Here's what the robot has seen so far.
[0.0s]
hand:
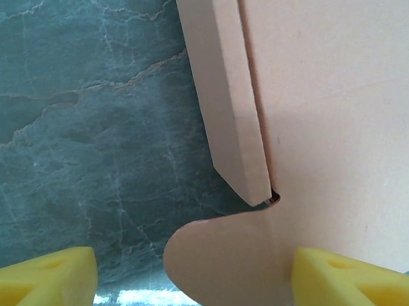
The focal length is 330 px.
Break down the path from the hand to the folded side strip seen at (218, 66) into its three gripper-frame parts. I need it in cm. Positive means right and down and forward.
0.7, -5.1, 2.2
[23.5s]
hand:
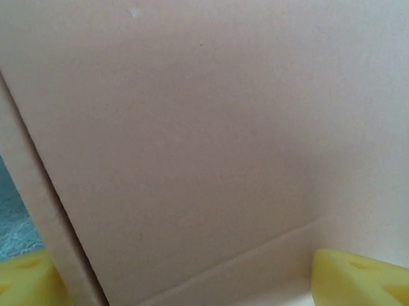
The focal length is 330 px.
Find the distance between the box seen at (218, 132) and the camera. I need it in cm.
7.9
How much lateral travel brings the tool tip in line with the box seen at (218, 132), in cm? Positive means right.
0.6
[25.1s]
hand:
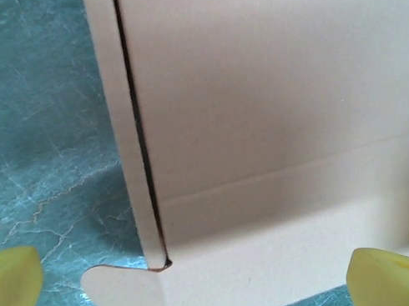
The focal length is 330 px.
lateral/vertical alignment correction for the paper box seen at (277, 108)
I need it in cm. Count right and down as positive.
2.8, -3.5
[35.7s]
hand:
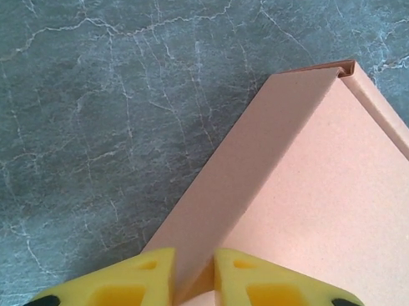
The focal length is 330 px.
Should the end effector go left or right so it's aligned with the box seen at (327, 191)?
right
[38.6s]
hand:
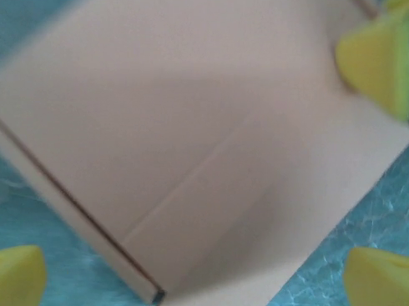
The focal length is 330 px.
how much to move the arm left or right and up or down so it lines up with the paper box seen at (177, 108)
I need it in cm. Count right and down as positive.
-0.7, -2.9
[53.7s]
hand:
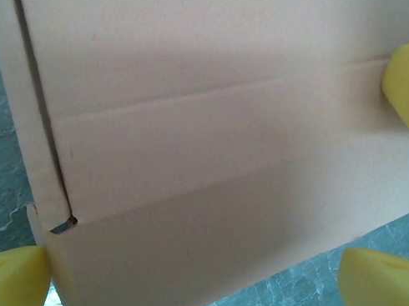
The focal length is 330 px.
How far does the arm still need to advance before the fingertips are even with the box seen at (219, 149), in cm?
1.5
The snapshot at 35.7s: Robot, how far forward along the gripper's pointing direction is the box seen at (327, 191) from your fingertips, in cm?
1.8
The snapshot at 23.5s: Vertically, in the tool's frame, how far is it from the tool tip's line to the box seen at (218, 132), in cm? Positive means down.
-3.9
